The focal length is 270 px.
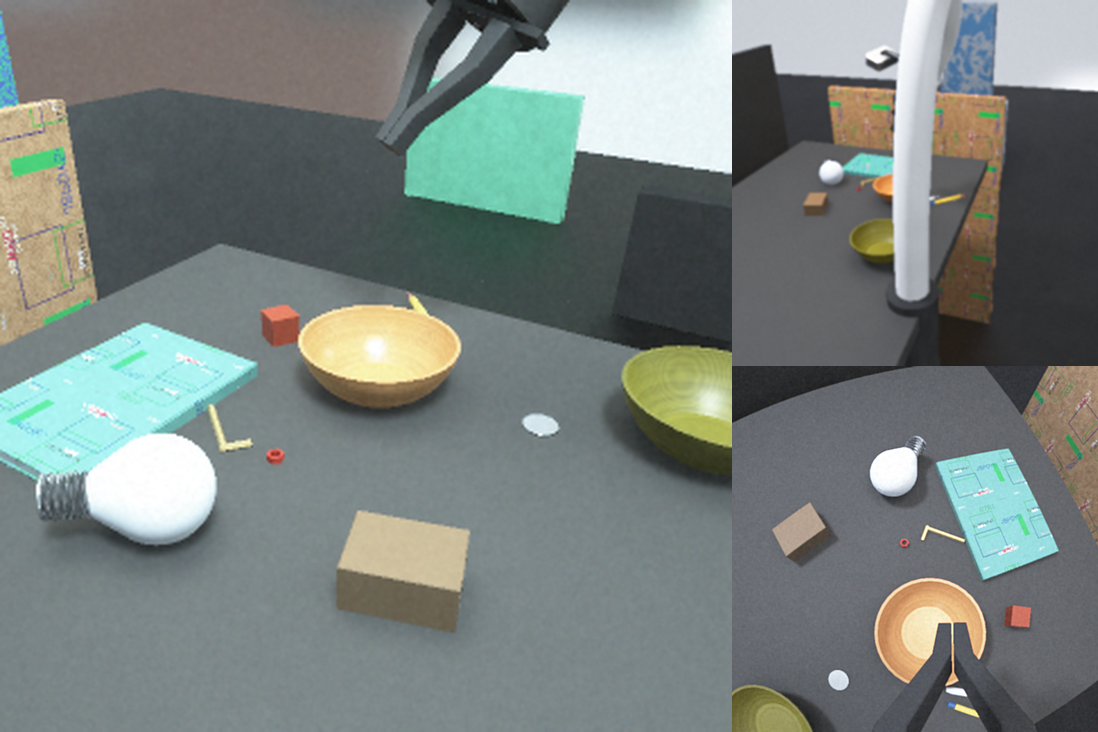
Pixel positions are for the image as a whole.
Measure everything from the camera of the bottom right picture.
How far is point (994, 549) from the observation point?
1.096 ft

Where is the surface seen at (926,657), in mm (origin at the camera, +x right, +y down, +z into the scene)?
(11, 124, 300)

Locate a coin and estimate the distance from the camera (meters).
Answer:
(839, 679), 0.289 meters

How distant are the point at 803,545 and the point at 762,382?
1.207 feet

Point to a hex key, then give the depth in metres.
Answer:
(939,532), 0.344 metres

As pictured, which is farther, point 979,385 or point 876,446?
point 979,385

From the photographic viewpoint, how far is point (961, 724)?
11.00 inches

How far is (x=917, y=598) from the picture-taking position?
1.016ft

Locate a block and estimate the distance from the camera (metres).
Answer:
(1017,616), 0.298 metres

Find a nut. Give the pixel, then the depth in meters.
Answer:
(903,540), 0.340 meters

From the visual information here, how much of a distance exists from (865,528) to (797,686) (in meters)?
0.217

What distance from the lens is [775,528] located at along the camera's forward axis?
0.311m

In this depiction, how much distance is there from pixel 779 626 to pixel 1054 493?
43.1 cm

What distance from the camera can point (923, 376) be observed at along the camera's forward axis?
0.438 meters

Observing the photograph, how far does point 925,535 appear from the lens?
343mm

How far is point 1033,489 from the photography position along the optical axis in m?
0.376

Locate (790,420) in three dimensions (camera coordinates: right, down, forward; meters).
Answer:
(-0.213, -0.212, 0.397)

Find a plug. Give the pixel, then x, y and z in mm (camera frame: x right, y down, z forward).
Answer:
[955, 691], at (43, 164, 284)

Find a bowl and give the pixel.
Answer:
(919, 621)

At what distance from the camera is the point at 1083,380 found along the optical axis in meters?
0.453

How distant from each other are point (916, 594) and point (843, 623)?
9.4cm
